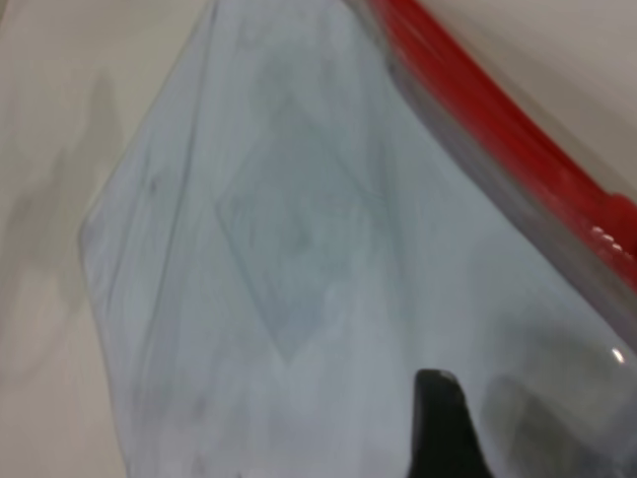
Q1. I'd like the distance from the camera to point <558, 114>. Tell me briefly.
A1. About 126 millimeters from the camera.

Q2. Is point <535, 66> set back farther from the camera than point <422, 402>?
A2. yes

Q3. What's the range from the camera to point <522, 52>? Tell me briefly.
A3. Somewhere near 134 millimeters.

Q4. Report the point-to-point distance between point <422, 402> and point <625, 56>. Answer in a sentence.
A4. It comes to 75 millimeters.

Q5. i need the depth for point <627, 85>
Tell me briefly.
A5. 117 millimeters from the camera.

